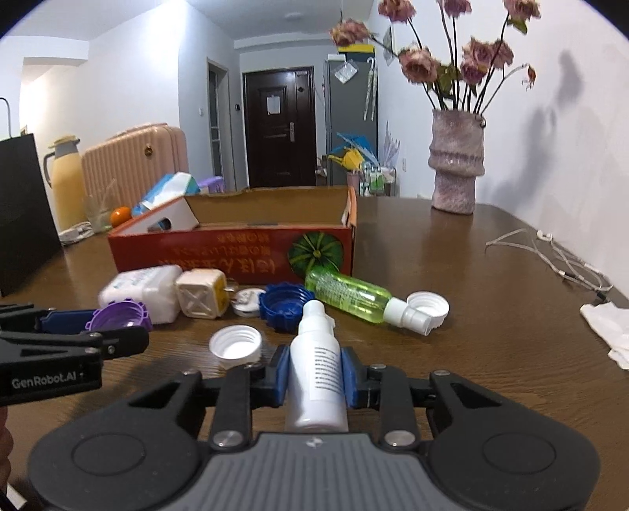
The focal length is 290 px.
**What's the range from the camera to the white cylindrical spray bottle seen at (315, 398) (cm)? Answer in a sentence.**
The estimated depth of the white cylindrical spray bottle seen at (315, 398) from the camera is 10.6 centimeters.

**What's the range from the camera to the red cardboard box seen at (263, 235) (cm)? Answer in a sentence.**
The estimated depth of the red cardboard box seen at (263, 235) from the camera is 29.9 centimeters.

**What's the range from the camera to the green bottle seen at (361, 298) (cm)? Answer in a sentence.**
The estimated depth of the green bottle seen at (361, 298) from the camera is 25.8 centimeters.

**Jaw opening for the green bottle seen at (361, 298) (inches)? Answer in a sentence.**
For the green bottle seen at (361, 298), the width is 1.3 inches.

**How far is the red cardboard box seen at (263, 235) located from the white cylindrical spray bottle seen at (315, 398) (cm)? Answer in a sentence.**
The red cardboard box seen at (263, 235) and the white cylindrical spray bottle seen at (315, 398) sit about 22.2 centimeters from each other.

